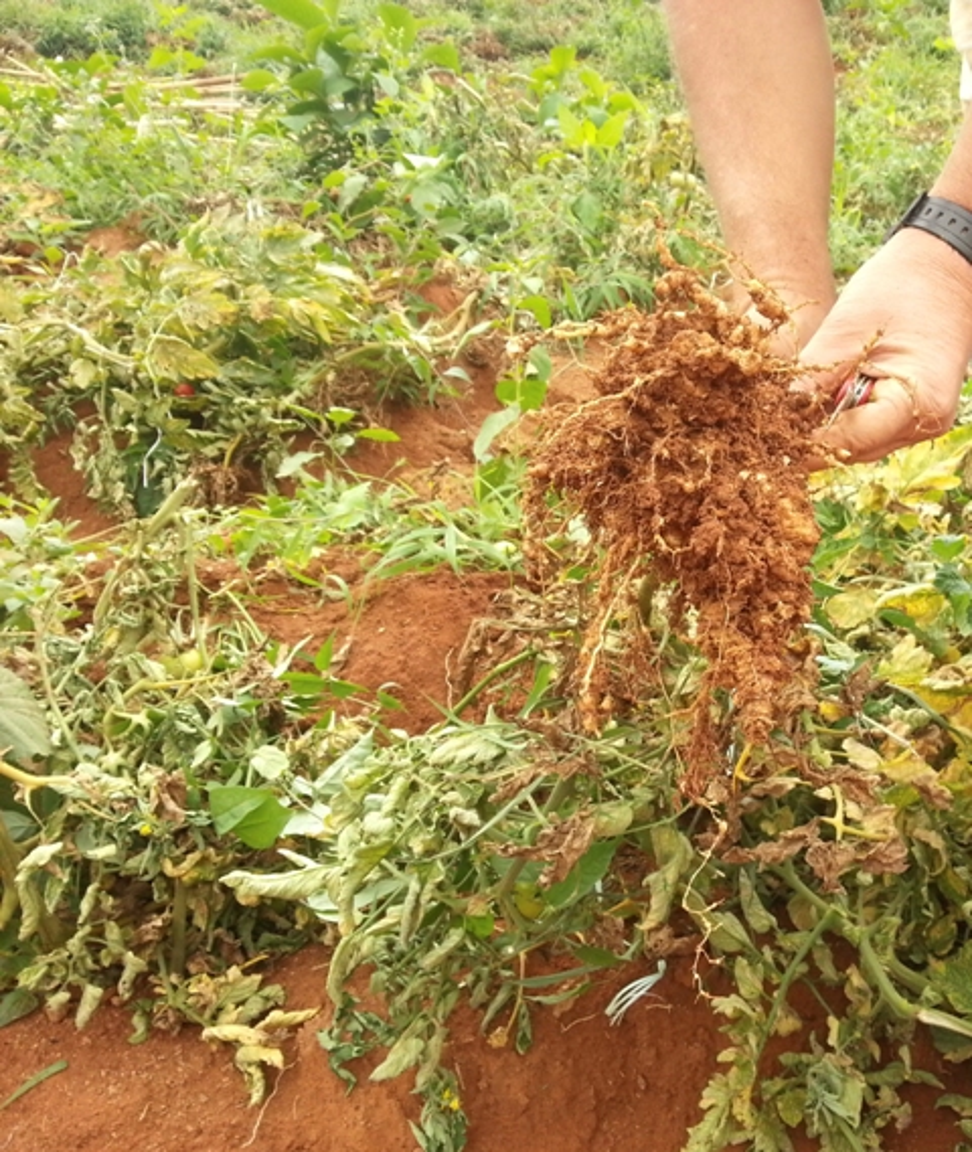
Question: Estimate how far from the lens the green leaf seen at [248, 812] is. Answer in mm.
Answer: 1142 mm

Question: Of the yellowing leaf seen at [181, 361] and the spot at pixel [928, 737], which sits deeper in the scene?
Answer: The yellowing leaf seen at [181, 361]

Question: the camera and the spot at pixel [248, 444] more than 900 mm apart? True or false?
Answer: True

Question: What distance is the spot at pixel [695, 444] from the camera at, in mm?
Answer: 963 mm

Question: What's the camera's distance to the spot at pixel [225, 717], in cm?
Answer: 126.3 cm

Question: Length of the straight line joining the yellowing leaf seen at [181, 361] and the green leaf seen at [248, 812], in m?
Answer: 0.716 m

